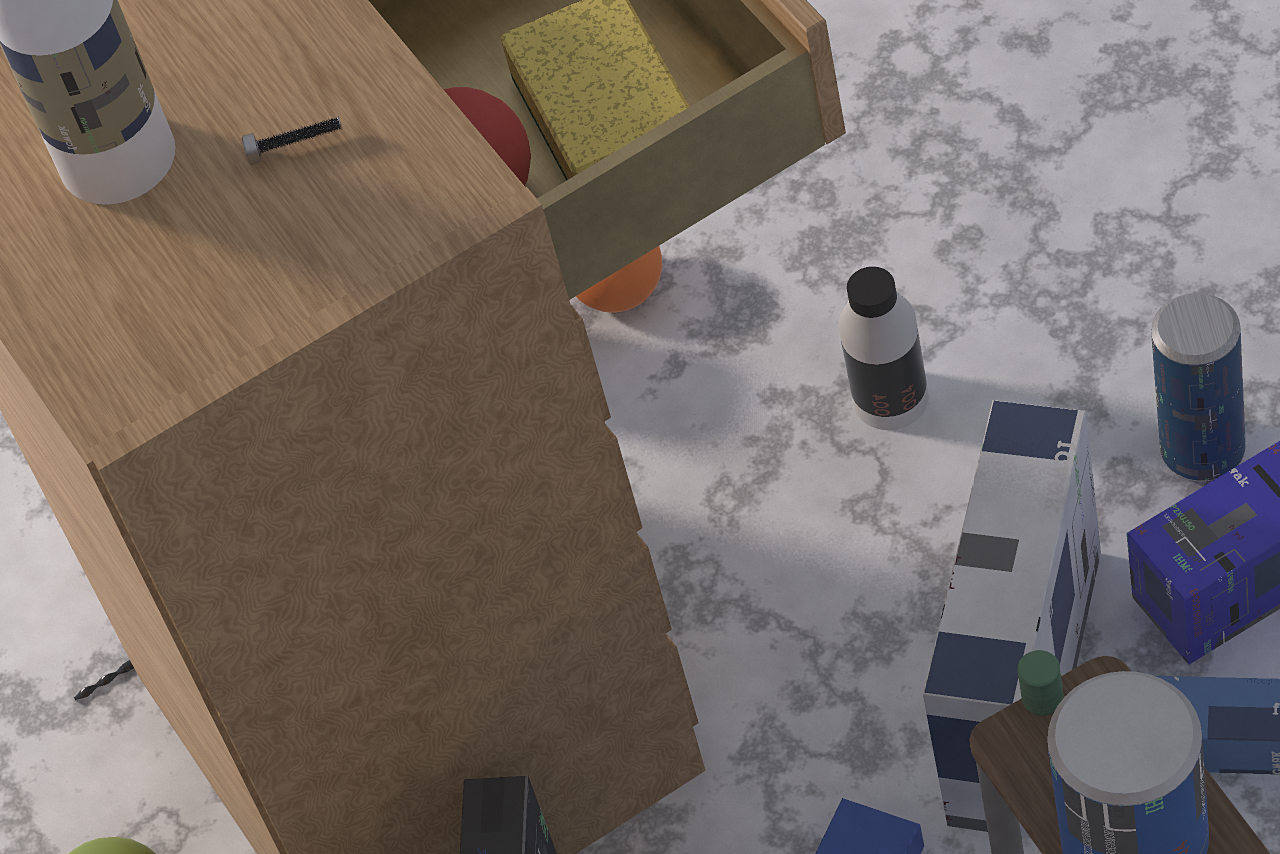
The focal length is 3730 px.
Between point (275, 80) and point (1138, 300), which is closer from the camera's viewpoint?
point (275, 80)

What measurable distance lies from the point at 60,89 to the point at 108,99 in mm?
26

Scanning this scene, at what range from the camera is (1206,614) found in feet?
7.290

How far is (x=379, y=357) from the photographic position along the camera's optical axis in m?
1.822

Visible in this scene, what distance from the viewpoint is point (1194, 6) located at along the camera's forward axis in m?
2.548

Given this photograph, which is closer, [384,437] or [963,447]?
[384,437]

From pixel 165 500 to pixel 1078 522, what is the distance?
0.633 metres

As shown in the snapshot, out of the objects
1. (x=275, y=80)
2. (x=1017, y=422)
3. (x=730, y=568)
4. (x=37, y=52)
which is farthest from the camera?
(x=730, y=568)

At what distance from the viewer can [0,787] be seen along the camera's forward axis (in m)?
2.340

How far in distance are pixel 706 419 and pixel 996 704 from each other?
40.1 cm

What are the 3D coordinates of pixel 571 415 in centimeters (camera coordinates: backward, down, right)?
(-194.3, -0.6, -3.6)

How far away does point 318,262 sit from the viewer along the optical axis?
181.4 centimetres

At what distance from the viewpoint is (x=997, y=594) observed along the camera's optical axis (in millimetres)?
2122

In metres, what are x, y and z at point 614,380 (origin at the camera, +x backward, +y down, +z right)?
(-2.445, -0.031, -0.017)

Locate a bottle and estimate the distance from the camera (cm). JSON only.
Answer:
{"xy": [882, 351], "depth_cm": 231.9}

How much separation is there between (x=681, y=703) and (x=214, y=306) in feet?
1.655

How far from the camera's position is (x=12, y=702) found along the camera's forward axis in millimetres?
2375

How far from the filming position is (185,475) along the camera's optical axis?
1.801 m
